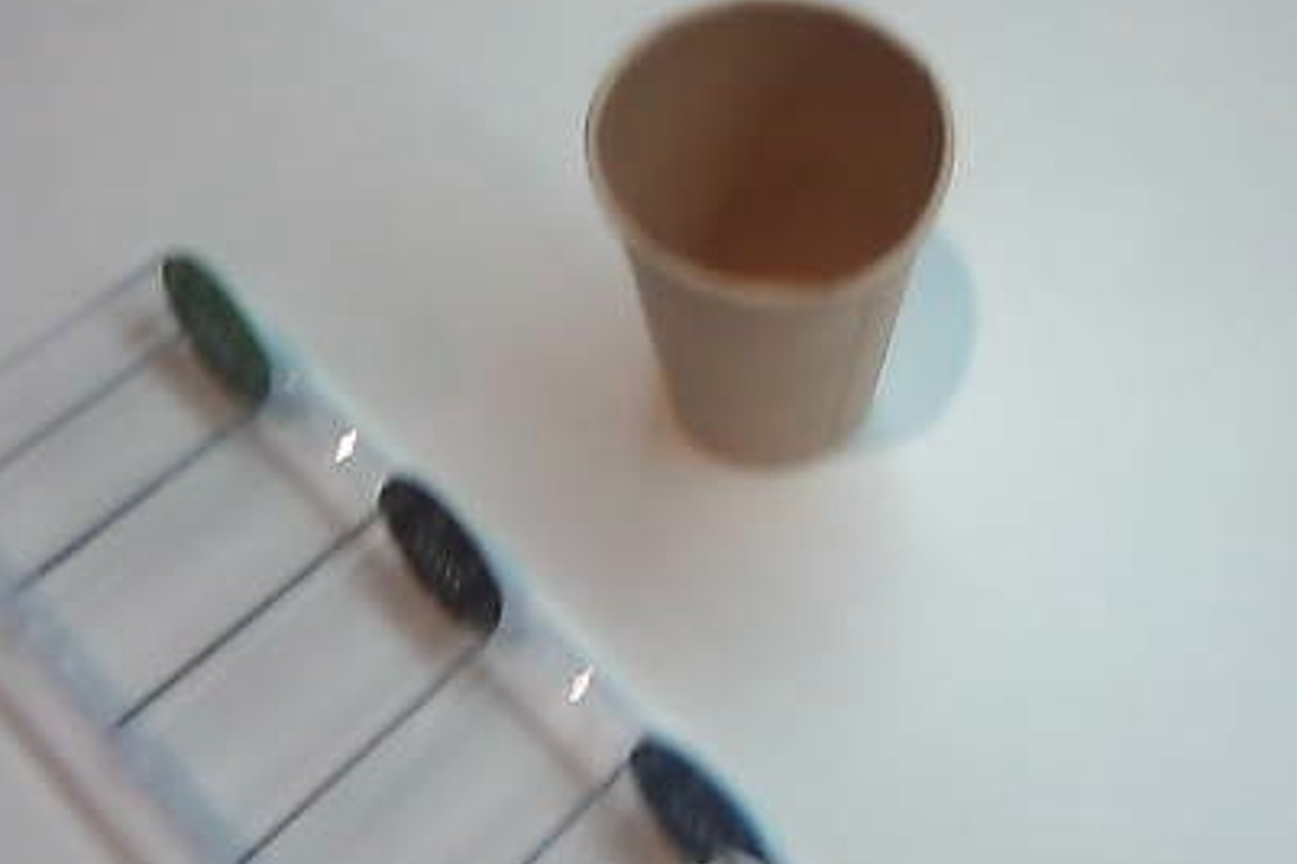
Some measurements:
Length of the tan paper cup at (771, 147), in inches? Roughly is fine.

approximately 4 inches

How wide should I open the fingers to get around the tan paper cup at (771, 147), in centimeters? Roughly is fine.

approximately 7 centimeters

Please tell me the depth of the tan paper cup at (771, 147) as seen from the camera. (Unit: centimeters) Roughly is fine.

approximately 34 centimeters

